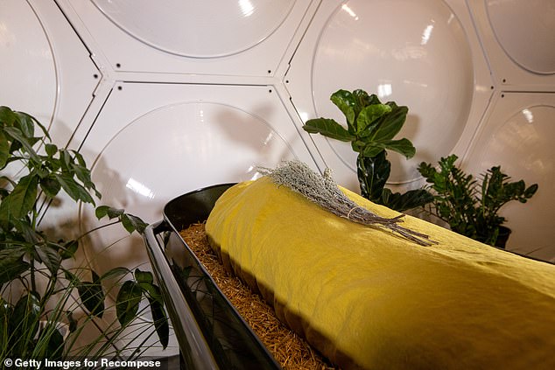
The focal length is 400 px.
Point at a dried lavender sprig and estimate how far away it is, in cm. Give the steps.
Pixel: (335, 198)
Edge pixels: (258, 168), (435, 243)
Size in pixels = sqrt((435 - 258)^2 + (243 - 168)^2) = 192 px
Real size: about 43.1 cm
Distance = focal length * real size / size in pixels = 400 * 43.1 / 192 = 89.8 cm
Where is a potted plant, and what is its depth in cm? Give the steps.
Pixel: (372, 144)
Edge pixels: (340, 90), (409, 208)
Size in pixels = sqrt((409 - 340)^2 + (208 - 90)^2) = 137 px
Real size: about 50.7 cm
Distance = focal length * real size / size in pixels = 400 * 50.7 / 137 = 148.0 cm
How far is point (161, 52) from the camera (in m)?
1.449
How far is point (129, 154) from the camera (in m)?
1.398
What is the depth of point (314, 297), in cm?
67.3
